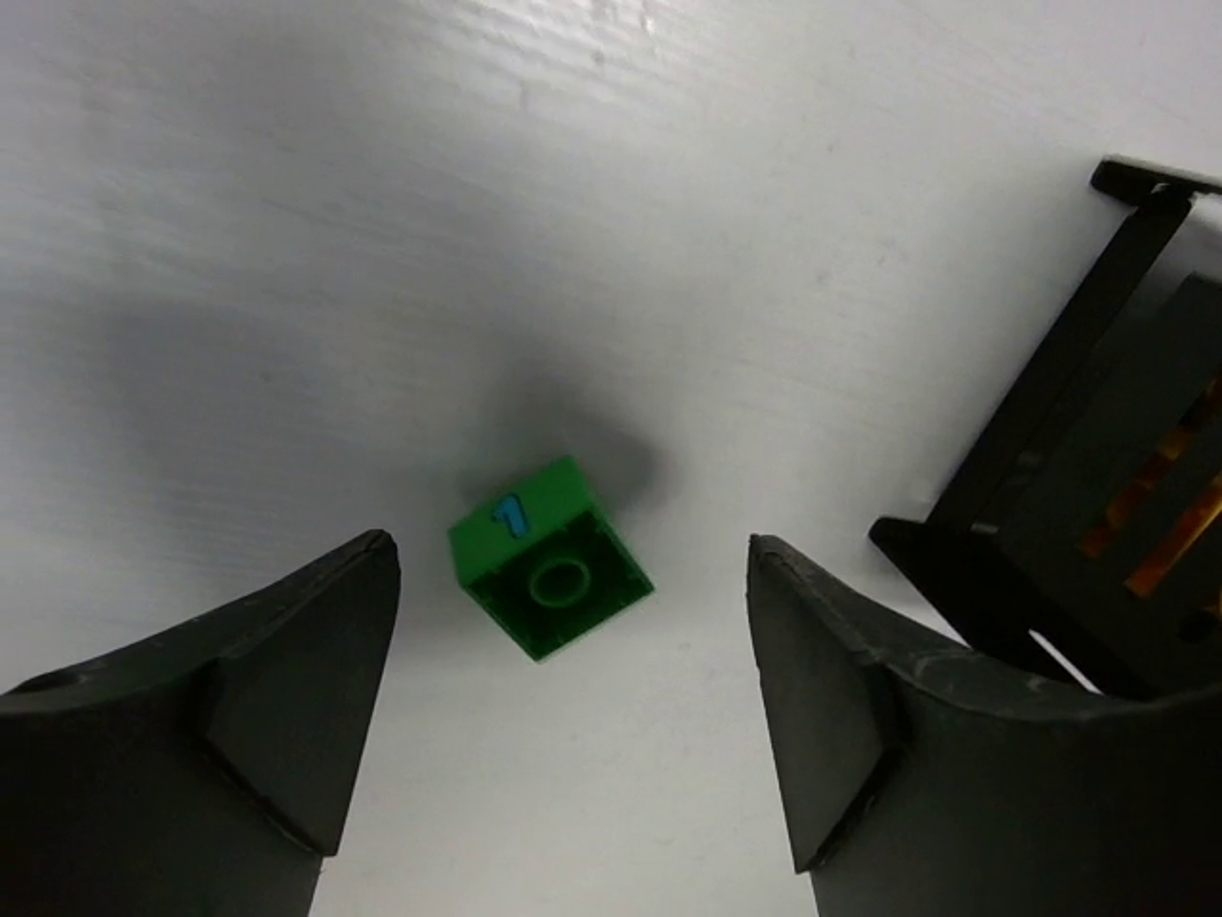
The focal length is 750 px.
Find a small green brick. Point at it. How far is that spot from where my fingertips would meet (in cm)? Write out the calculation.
Where the fingertips would meet: pixel (569, 550), depth ≈ 14.9 cm
Small green brick: pixel (545, 564), depth ≈ 15.4 cm
Forward = object depth - fingertip depth = 15.4 - 14.9 = 0.5 cm
Right of the fingertips ≈ -0.5 cm
Down from the fingertips ≈ 0.3 cm
Straight-line distance = √(forward² + right² + down²) = √(0.5² + (-0.5)² + 0.3²) = 0.8 cm
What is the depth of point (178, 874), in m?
0.075
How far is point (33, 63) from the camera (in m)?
0.106
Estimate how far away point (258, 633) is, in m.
0.093
